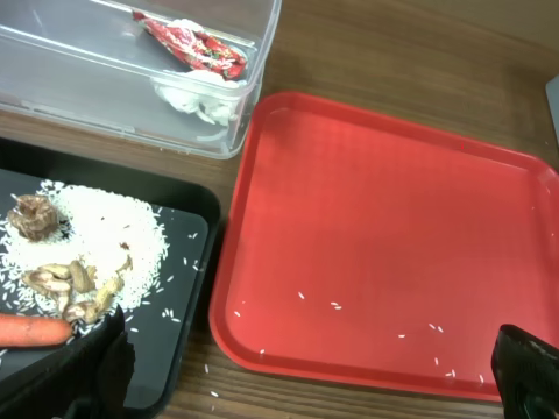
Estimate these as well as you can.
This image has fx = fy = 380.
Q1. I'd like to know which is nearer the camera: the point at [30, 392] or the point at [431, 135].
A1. point at [30, 392]

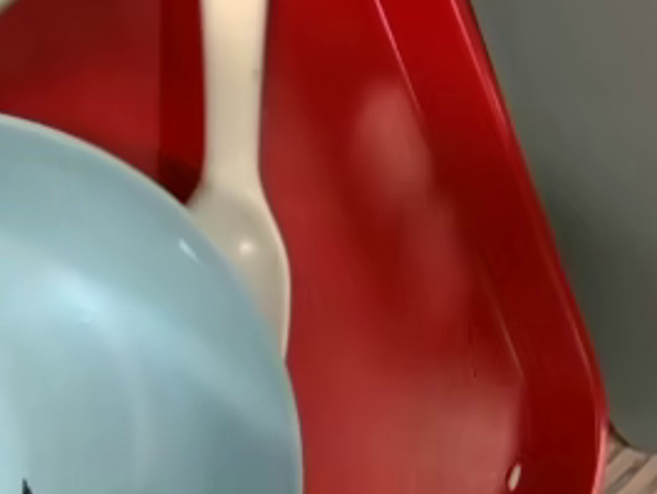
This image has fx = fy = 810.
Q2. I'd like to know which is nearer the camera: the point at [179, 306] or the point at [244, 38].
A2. point at [179, 306]

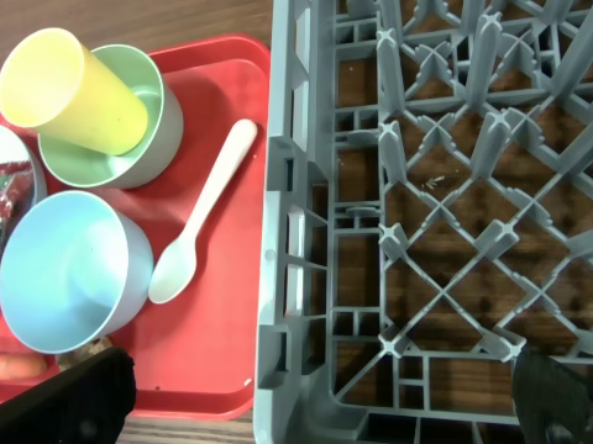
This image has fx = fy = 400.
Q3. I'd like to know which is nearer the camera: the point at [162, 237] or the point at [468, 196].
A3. point at [468, 196]

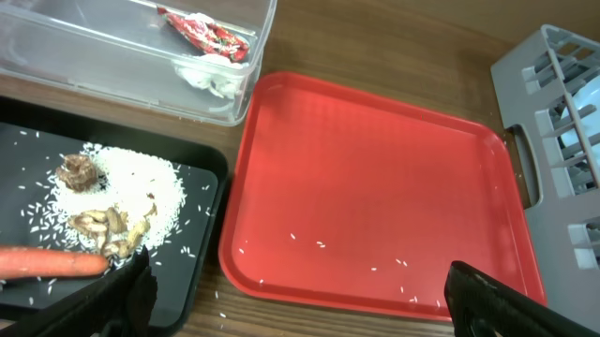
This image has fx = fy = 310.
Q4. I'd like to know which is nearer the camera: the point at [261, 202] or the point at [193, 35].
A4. point at [261, 202]

